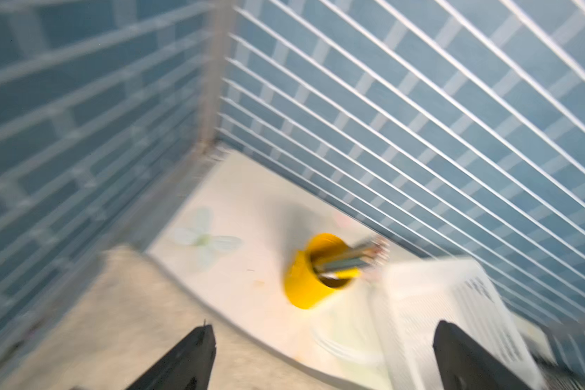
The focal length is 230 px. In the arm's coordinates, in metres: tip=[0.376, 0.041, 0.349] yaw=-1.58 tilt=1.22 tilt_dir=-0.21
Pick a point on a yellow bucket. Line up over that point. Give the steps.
Yellow bucket: at (315, 279)
Spot straight below the gripper: (207, 381)
Gap right in the picture ≈ 0.108 m
Gap up in the picture ≈ 0.113 m
Picture right, in the arm's axes = (cos(yaw), sin(yaw)) = (cos(-1.58), sin(-1.58)) = (-0.009, -1.000)
Picture up, in the arm's axes = (-sin(yaw), cos(yaw)) = (1.000, -0.009)
Move = gap right × picture right + gap up × picture up = 0.108 × (-0.009, -1.000) + 0.113 × (1.000, -0.009) = (0.112, -0.109) m
Target = tip + move = (0.376, 0.041) + (0.112, -0.109) = (0.488, -0.068) m
Length of the move = √(0.112² + (-0.109)²) = 0.156 m
Lined up already (within 0.02 m)? 0.156 ≥ 0.02, so no
